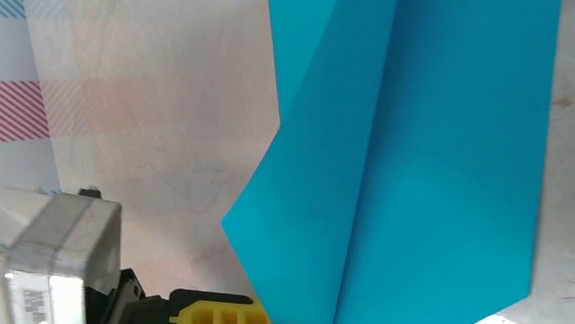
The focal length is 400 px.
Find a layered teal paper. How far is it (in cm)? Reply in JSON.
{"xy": [380, 228], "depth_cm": 14.0}
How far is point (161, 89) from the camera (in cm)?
26.0
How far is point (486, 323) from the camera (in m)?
0.120
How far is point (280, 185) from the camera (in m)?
0.129
